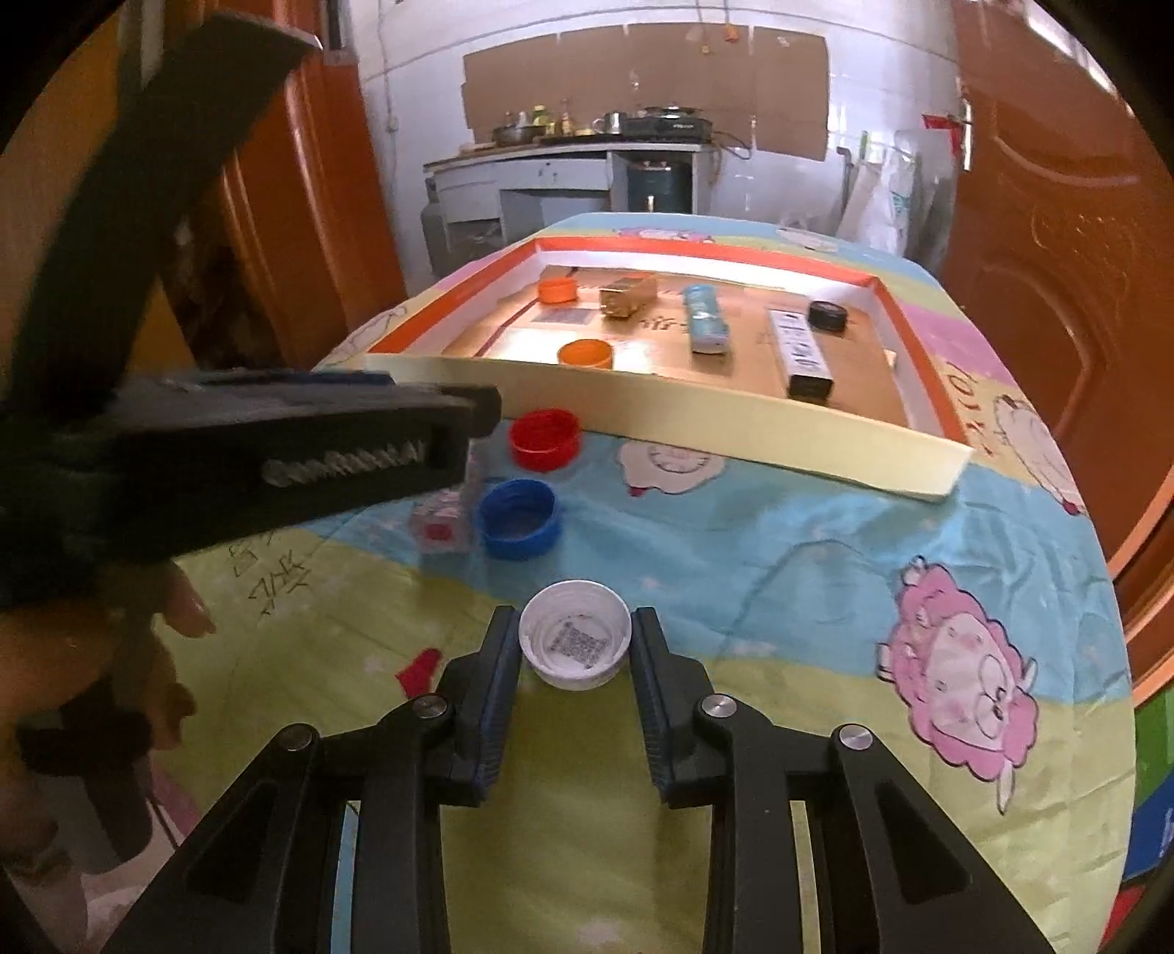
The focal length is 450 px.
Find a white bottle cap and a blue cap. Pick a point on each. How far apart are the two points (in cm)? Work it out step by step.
White bottle cap: at (577, 646), depth ≈ 11.7 cm
Blue cap: at (518, 519), depth ≈ 16.6 cm
Difference in the image plane ≈ 3.9 cm
Depth difference = 16.6 − 11.7 = 4.9 cm
Distance = √(difference in the image plane² + depth difference²) = √(3.9² + 4.9²) = 6.3 cm
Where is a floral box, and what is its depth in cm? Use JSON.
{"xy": [441, 525], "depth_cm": 15.4}
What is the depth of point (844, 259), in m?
0.415
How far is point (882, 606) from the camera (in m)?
0.127
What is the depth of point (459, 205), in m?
1.679
